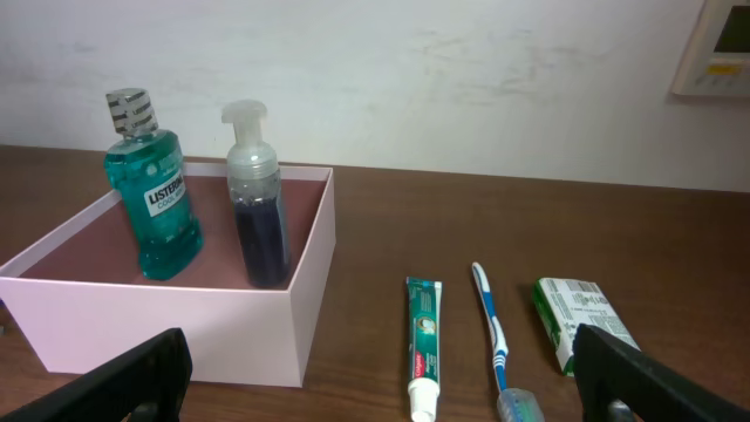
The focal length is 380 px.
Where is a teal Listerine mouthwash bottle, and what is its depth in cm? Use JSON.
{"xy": [144, 157], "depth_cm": 32.0}
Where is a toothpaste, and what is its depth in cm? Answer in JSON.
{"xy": [425, 291], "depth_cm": 34.9}
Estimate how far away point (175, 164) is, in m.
0.35
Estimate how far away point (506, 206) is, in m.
0.53
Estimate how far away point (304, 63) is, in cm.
56.9
